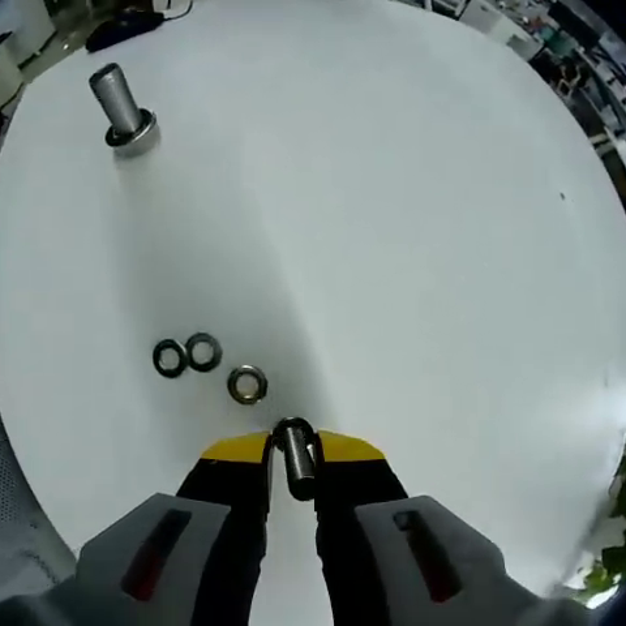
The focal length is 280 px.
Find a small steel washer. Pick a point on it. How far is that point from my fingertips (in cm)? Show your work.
Where the fingertips would meet: at (304, 424), depth ≈ 12.8 cm
Small steel washer: at (200, 338), depth ≈ 13.1 cm
Forward = object depth - fingertip depth = 13.1 - 12.8 = 0.3 cm
Right of the fingertips ≈ -5.1 cm
Down from the fingertips ≈ -4.2 cm
Straight-line distance = sqrt(forward^2 + right^2 + down^2) = sqrt(0.3^2 + (-5.1)^2 + (-4.2)^2) = 6.6 cm
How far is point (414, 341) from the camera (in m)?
0.138
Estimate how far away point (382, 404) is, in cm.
13.3
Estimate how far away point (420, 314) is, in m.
0.141
